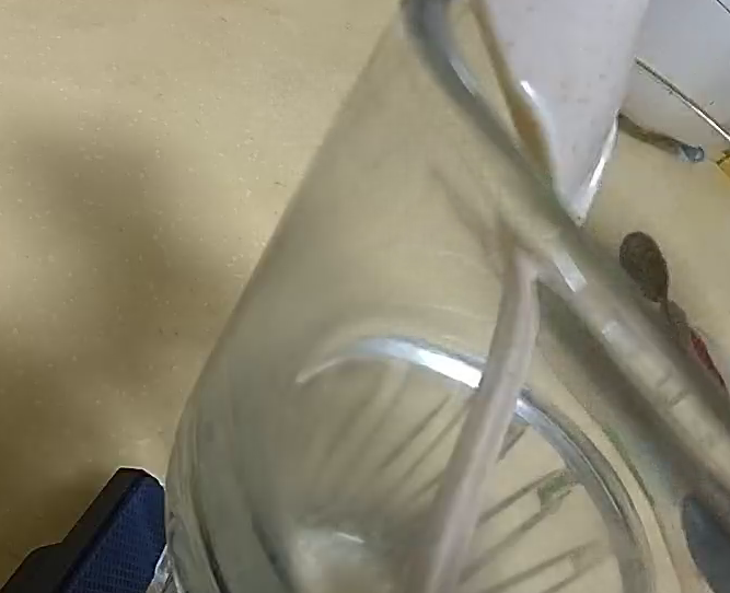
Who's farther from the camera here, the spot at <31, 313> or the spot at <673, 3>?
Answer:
spot at <673, 3>
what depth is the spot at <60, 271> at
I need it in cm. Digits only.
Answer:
14.9
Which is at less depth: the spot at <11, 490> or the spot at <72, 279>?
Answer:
spot at <11, 490>
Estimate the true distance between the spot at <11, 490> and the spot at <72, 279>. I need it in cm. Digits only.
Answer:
5.5
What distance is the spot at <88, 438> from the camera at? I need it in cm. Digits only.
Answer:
12.8
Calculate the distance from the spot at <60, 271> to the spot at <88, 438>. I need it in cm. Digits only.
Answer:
4.3
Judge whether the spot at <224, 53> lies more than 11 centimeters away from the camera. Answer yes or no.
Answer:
yes
